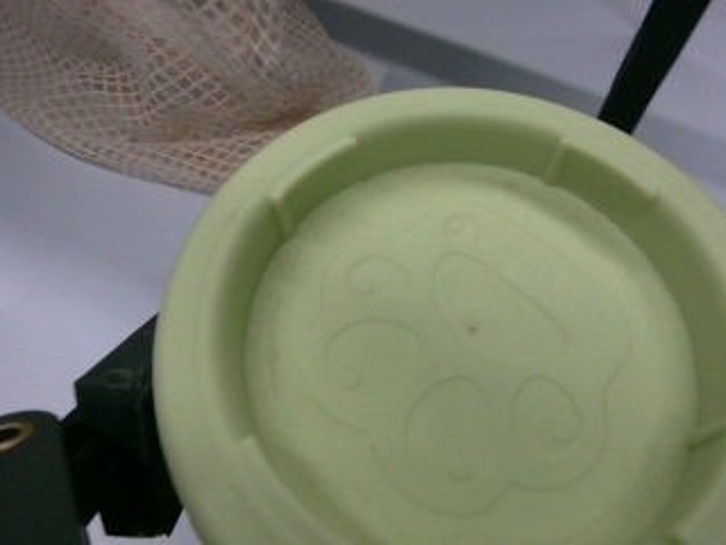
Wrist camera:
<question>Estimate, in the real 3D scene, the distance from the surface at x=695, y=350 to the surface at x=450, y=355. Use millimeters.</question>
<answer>34mm</answer>
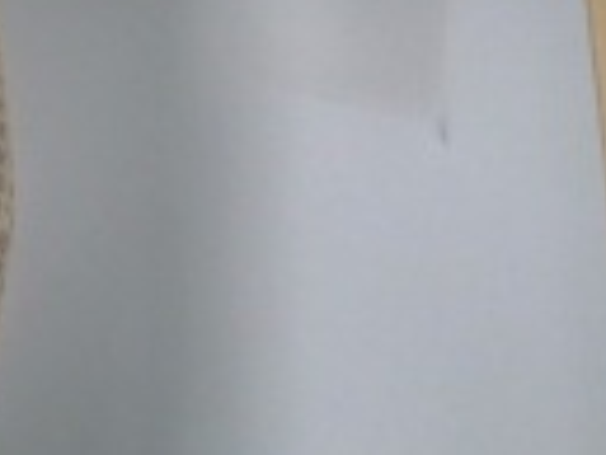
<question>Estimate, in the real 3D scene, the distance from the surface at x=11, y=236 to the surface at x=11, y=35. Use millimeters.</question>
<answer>51mm</answer>
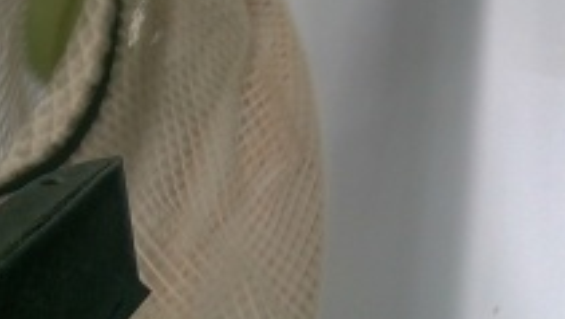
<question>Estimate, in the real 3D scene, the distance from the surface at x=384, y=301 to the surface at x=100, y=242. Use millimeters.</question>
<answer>183mm</answer>
